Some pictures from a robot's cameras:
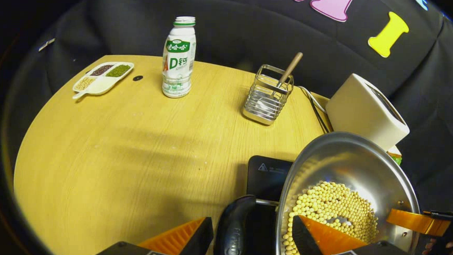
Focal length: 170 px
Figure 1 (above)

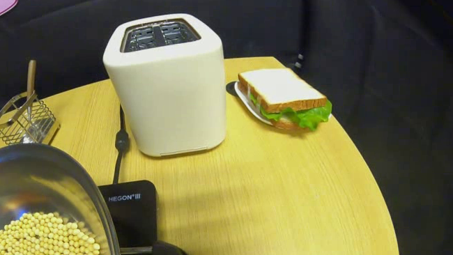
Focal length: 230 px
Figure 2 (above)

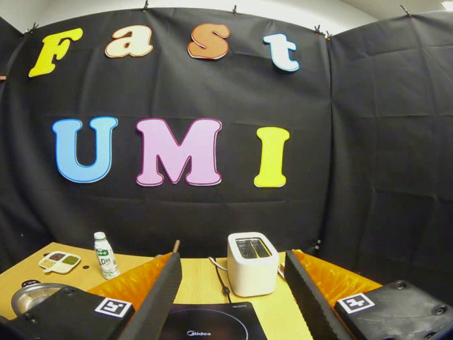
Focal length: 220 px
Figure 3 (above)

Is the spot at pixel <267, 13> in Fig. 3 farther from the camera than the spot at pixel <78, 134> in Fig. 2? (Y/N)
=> Y
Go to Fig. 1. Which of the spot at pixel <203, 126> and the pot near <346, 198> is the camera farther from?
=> the spot at pixel <203, 126>
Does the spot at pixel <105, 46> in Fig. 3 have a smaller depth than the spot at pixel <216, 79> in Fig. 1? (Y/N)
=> N
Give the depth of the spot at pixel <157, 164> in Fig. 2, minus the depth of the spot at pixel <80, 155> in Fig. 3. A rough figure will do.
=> -19 inches
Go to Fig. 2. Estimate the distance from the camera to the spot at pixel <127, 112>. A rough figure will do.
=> about 9 inches
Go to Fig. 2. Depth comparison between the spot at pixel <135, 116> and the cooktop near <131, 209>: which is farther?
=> the spot at pixel <135, 116>
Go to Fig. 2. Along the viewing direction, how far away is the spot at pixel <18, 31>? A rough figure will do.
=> about 15 inches
